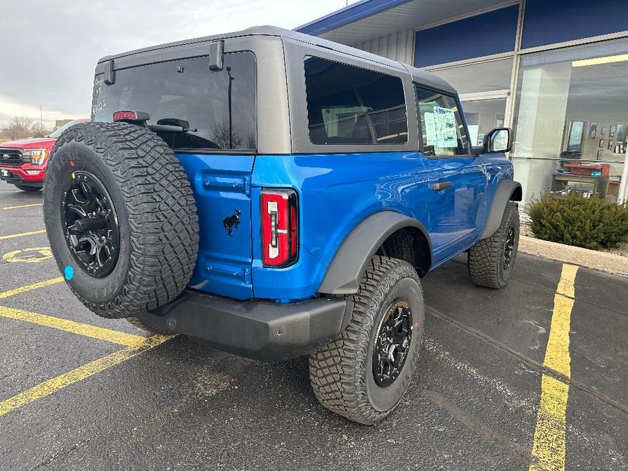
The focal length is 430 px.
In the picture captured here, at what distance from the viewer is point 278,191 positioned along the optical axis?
5.87 ft

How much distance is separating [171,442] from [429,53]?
9031mm

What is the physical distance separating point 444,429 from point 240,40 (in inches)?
85.5

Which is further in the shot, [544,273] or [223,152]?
[544,273]

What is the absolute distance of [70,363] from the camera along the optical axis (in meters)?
2.82

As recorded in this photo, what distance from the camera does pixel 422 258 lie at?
290 cm

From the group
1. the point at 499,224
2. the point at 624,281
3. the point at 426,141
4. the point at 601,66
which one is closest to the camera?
the point at 426,141

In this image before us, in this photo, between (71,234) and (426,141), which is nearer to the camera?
(71,234)

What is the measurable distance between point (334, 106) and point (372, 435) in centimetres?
169

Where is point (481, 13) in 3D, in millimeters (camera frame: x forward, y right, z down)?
(7844, 3038, -4045)

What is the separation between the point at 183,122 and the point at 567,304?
383 cm

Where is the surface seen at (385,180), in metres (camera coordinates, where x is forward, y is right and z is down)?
(2.36, 0.39, -0.30)

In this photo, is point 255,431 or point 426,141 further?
point 426,141

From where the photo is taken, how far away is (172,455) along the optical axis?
80.6 inches

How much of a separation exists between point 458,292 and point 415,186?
6.81 feet

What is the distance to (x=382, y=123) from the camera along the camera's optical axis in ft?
8.24

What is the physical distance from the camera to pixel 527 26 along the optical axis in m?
7.24

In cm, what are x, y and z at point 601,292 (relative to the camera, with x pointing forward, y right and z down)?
(450, 300, 59)

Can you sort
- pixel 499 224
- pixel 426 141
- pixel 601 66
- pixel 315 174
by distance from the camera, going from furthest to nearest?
1. pixel 601 66
2. pixel 499 224
3. pixel 426 141
4. pixel 315 174

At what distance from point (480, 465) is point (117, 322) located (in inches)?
110

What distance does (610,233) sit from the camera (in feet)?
18.3

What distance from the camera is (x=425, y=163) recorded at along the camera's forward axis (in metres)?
2.83

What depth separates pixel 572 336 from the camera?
11.2 feet
